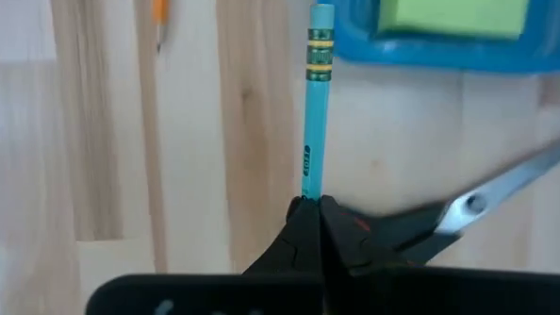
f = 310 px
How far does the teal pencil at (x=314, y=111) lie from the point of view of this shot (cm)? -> 10.0cm
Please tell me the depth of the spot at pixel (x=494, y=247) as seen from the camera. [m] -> 0.181m
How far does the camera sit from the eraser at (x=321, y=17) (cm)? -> 9.5cm
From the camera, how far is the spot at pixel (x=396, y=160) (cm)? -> 17.5cm
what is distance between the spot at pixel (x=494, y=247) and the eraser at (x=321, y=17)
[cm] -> 17.3cm
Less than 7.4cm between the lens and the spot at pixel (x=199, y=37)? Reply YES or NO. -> NO
